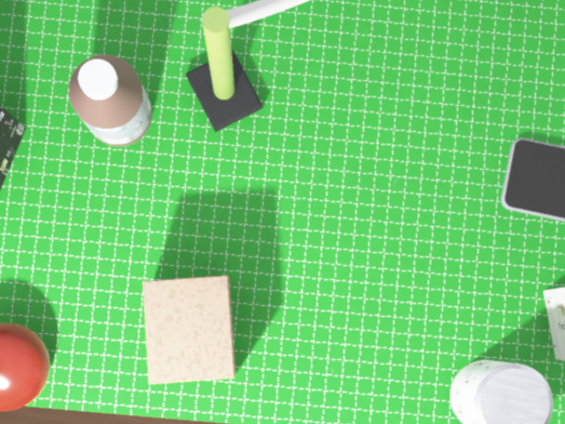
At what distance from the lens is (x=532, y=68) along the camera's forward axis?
1069mm

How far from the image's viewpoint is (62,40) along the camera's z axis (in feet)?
3.478

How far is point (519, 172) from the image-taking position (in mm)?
1049

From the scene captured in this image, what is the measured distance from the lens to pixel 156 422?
1.899 m

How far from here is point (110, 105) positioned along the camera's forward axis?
3.045 ft

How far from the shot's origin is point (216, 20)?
0.814 meters

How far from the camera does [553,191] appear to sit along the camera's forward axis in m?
1.048

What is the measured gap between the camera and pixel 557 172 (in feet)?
3.446

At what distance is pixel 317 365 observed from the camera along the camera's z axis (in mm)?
1033
